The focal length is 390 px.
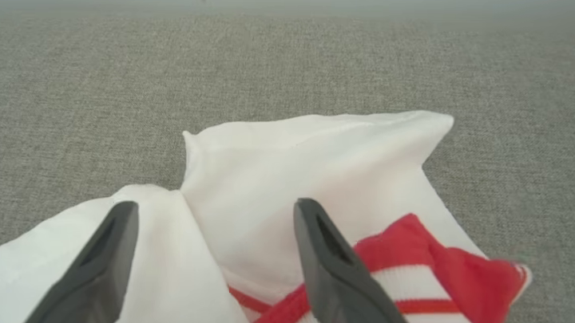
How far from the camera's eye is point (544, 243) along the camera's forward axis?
0.187 meters

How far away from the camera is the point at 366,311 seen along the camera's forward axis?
0.244ft

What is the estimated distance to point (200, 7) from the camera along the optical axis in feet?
1.138

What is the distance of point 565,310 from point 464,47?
156mm

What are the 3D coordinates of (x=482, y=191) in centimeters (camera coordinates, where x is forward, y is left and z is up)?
(19.5, -8.9, -1.4)

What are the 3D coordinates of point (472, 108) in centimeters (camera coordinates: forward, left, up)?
(22.6, -9.8, 2.8)

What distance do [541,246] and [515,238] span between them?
1.2 cm

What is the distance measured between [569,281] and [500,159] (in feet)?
0.202

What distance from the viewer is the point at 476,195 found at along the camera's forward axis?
0.631 feet

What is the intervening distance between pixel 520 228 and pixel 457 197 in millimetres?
30

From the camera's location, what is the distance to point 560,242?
189 mm

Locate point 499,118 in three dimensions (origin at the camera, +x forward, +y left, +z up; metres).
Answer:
(0.226, -0.112, 0.023)

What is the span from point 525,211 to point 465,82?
0.081 m

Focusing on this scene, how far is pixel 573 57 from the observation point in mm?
277

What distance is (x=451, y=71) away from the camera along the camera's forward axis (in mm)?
242

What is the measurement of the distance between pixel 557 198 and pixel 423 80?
87mm

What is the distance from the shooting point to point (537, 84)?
254 mm

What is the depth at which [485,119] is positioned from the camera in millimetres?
223
